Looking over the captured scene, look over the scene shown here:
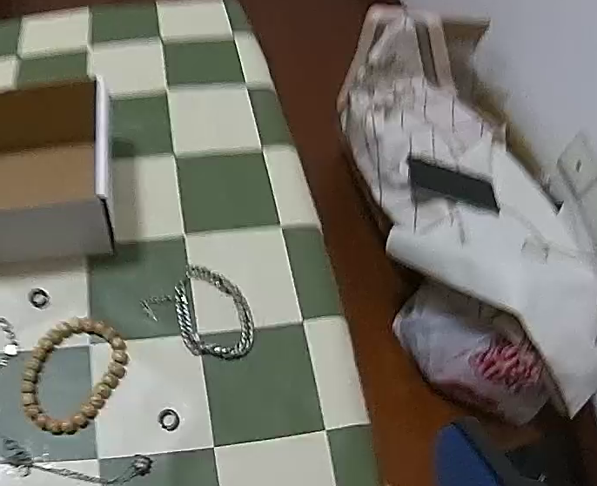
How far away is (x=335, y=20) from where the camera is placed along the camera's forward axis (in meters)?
1.342

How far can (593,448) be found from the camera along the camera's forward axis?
78.5 cm

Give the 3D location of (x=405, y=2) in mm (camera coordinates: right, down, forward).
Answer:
(294, -623, 1286)

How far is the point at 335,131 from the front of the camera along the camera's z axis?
3.679 ft

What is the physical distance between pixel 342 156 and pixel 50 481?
2.939ft

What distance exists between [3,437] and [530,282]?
2.077 feet

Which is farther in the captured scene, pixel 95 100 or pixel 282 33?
pixel 282 33

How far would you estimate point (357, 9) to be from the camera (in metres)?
1.395

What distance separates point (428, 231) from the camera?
0.772 m

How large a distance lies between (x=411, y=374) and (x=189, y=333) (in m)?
0.594

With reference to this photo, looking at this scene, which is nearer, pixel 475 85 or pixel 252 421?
pixel 252 421

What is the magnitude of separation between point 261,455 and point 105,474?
10.3 centimetres

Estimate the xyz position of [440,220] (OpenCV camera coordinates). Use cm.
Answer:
(21.2, -3.4, 77.9)

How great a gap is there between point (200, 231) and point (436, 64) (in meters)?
0.672

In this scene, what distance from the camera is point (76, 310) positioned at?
1.178 feet

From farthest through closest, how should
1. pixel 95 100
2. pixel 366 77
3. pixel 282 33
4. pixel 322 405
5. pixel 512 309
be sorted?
pixel 282 33 → pixel 366 77 → pixel 512 309 → pixel 95 100 → pixel 322 405

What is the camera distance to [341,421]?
35.6 centimetres

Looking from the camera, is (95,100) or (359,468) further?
(95,100)

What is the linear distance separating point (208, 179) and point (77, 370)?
7.42 inches

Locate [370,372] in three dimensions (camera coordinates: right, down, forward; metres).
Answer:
(0.121, 0.209, 0.860)

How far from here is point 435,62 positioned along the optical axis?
90.6 cm

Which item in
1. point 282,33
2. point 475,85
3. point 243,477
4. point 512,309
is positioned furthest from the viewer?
point 282,33

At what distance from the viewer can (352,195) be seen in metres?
1.042
